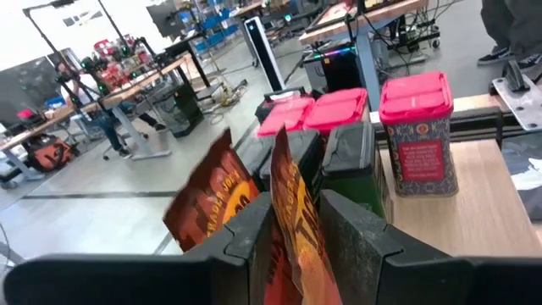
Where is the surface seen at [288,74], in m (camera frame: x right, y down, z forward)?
(0.217, -1.110, 3.789)

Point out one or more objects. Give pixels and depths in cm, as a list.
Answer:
- red-lidded tub (416, 127): 19.0 cm
- orange-brown packet (291, 211): 10.6 cm

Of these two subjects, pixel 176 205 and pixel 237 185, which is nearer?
pixel 176 205

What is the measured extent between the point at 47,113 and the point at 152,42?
1.68 m

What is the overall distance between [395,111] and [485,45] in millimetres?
3011

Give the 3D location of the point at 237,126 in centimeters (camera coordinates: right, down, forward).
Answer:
(-40.3, -32.0, 315.7)

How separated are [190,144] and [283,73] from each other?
165.6 cm

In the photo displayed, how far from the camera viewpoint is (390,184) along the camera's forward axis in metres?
0.24

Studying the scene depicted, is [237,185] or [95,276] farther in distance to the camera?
[237,185]

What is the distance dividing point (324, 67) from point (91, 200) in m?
2.79

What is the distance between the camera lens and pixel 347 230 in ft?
0.26

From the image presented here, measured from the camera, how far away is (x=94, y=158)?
4164 millimetres

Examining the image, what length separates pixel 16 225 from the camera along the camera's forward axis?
3.10 metres

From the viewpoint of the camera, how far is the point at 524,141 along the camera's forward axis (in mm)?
397

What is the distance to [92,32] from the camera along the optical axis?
3.47 meters

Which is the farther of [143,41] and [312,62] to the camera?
[143,41]

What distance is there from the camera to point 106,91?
3.09 m

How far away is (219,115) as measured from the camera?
3.70 metres
